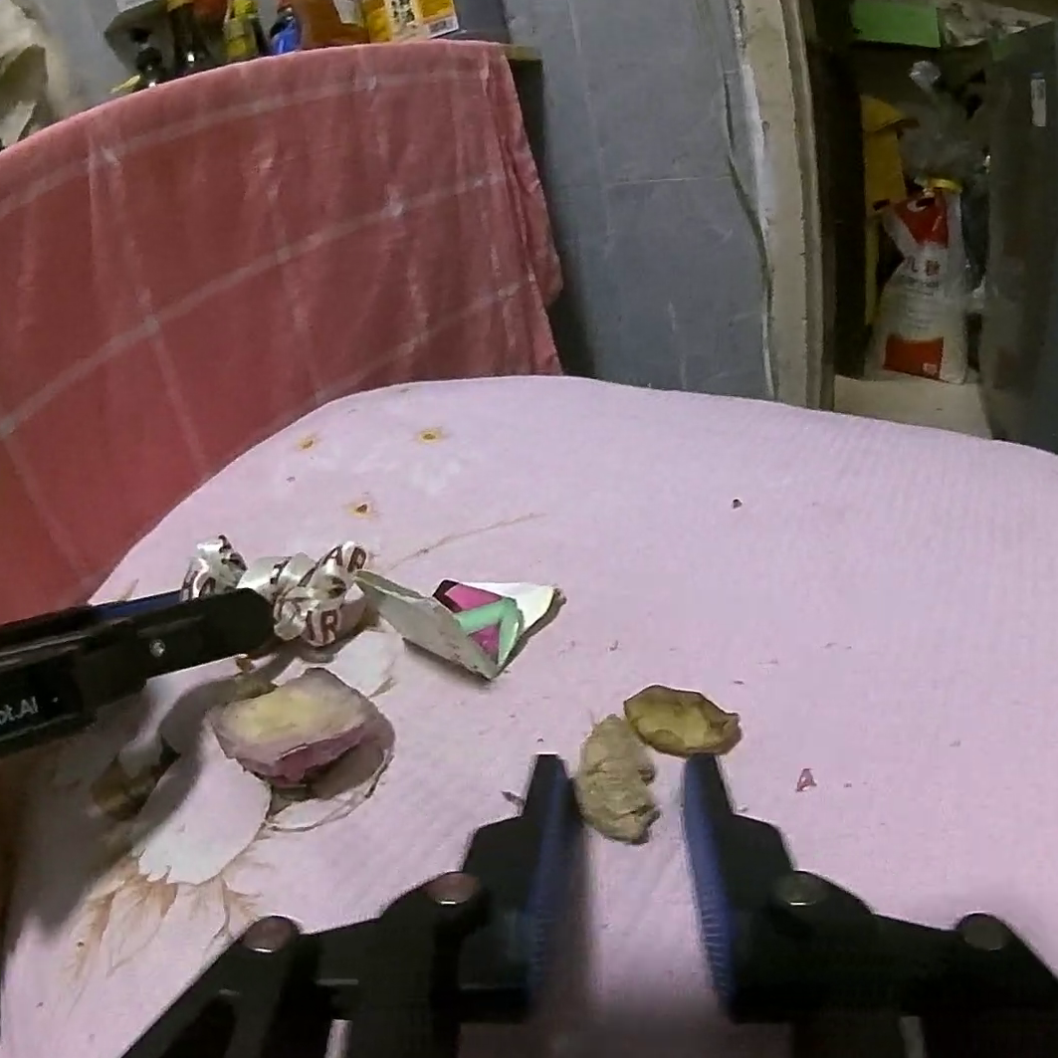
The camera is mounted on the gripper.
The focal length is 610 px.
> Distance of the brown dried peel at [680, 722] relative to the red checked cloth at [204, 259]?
The 3D distance between the red checked cloth at [204, 259] and the brown dried peel at [680, 722] comes to 0.36 m.
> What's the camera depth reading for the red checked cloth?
Relative to the camera, the red checked cloth sits at a depth of 0.25 m.
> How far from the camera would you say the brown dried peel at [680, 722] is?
The depth at the brown dried peel at [680, 722] is 0.13 m.
